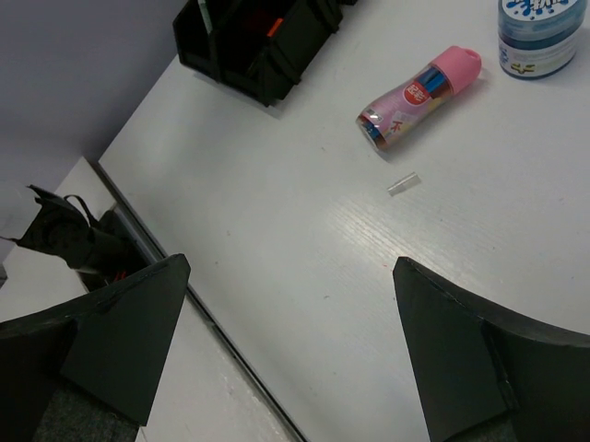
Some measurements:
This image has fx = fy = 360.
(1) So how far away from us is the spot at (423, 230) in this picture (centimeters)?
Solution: Somewhere near 34.4 centimeters.
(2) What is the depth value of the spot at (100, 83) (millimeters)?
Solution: Looks like 667 millimeters.
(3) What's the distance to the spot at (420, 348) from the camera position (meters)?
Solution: Depth: 0.115 meters.
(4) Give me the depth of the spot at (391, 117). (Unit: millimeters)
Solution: Maybe 359 millimeters.
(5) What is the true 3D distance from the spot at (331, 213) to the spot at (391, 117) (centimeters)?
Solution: Roughly 11.8 centimeters.
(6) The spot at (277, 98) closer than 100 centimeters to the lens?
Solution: yes
